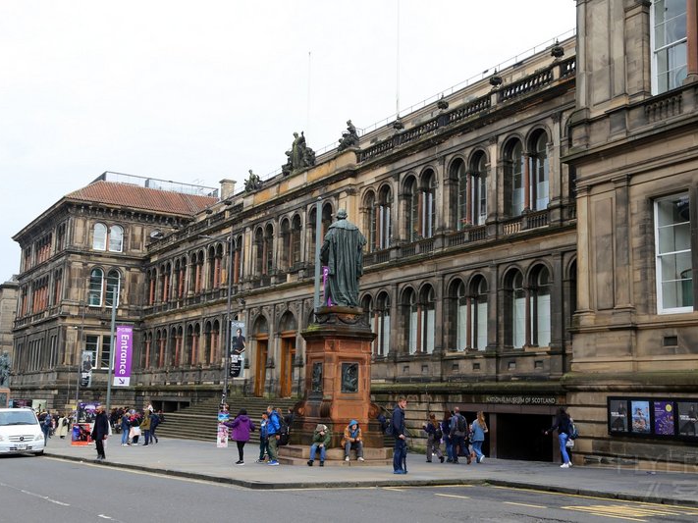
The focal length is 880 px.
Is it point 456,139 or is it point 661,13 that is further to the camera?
point 456,139

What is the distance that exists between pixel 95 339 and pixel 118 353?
553 inches

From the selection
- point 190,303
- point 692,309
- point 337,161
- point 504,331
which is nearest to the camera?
point 692,309

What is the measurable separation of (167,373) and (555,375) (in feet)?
135

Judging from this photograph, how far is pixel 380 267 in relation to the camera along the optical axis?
133 ft

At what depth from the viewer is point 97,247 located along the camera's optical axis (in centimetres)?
7382

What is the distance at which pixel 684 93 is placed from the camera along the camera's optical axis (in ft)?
72.6

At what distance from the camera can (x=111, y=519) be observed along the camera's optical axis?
41.4 ft

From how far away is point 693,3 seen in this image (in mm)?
22446

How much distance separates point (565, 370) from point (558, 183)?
6580 millimetres

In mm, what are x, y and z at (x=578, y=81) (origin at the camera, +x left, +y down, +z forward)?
(-6674, -5219, 25475)

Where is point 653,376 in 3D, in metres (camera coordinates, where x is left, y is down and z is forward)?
(-7.52, 2.84, 21.66)

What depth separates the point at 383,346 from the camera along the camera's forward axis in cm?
4055

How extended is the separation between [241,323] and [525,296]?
23235 millimetres

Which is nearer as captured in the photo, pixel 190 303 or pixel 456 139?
pixel 456 139

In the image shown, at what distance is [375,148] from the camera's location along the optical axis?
42868 millimetres

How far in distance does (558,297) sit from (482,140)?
25.8ft

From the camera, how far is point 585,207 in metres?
24.7

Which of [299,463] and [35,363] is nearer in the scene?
[299,463]

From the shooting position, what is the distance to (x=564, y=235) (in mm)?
30517

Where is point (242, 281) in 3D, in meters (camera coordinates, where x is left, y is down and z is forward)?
(6.68, 1.24, 55.35)

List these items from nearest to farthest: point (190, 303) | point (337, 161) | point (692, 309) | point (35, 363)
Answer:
1. point (692, 309)
2. point (337, 161)
3. point (190, 303)
4. point (35, 363)

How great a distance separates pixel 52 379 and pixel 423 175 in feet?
150
